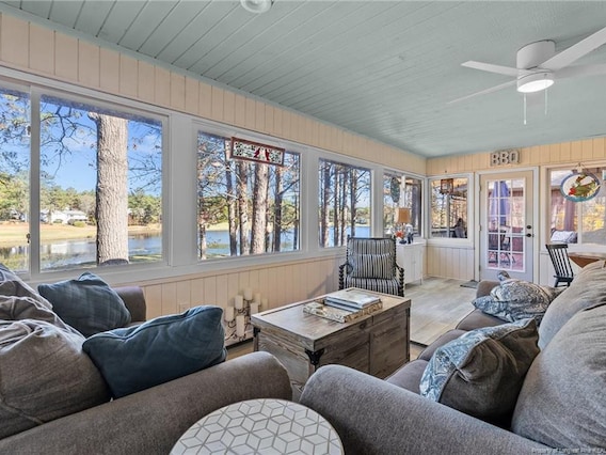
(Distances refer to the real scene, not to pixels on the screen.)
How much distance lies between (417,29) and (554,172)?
440 cm

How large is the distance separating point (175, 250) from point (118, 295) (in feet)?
2.20

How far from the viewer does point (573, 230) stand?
468 cm

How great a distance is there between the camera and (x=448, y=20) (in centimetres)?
186

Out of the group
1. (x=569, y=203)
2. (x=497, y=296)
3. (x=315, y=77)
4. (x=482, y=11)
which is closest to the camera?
(x=482, y=11)

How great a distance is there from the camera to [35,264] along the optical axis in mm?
2023

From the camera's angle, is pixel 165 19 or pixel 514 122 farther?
pixel 514 122

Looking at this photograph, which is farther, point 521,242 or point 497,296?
point 521,242

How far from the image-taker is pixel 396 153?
5.21m

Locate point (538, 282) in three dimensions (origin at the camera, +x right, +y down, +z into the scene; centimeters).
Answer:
(385, 90, 485)

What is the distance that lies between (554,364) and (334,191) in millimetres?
3561

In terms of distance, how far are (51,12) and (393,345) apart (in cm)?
318

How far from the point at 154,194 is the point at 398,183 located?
4.24 m

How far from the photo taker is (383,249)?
390 centimetres

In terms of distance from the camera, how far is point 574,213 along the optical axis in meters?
4.66

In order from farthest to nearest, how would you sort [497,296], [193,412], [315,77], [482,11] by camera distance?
[315,77]
[497,296]
[482,11]
[193,412]

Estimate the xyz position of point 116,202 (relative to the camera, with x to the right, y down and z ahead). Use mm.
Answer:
(-1486, -201, 2388)

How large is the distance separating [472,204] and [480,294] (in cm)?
363

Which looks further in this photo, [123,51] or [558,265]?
[558,265]

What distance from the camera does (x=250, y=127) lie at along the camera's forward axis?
10.2 ft

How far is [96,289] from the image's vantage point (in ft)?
5.89

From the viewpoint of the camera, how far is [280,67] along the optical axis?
2.50 m

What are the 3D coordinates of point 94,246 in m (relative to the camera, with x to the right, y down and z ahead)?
(-1.59, 0.14, 2.29)
